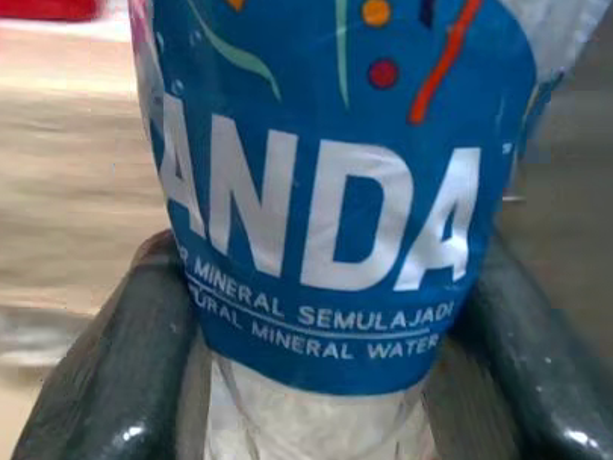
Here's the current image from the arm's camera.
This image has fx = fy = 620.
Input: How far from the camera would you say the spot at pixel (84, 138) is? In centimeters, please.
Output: 44.9 centimeters
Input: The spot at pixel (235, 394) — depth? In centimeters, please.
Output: 7.7 centimeters
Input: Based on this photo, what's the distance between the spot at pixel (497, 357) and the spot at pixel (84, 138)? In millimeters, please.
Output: 434 millimeters
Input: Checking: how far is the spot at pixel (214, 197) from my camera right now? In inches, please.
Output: 2.5 inches
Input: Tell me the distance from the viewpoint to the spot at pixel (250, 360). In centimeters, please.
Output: 7.1 centimeters
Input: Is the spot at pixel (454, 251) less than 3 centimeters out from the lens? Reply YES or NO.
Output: NO
